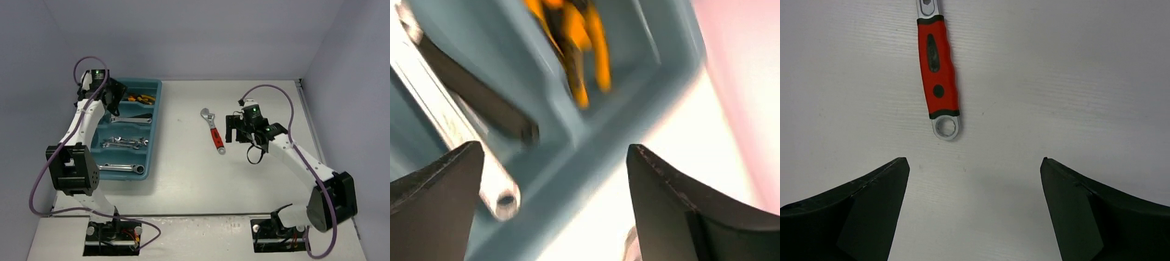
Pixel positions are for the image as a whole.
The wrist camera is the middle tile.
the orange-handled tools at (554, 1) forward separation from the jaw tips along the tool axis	6.7 in
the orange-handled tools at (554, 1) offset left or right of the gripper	0.3 in to the left
